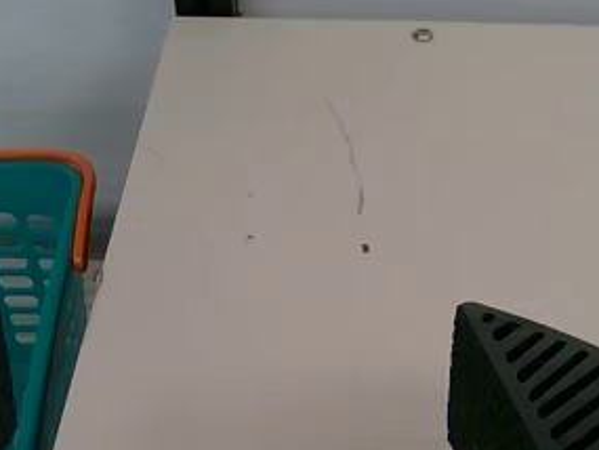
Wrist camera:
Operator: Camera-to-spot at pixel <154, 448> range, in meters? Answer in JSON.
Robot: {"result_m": 0.324}
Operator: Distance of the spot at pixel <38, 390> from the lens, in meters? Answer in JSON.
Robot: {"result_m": 0.368}
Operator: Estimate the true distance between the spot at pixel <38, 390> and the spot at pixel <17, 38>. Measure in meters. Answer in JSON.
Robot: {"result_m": 0.366}
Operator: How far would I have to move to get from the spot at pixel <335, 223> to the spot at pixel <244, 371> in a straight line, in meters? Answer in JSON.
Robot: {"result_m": 0.103}
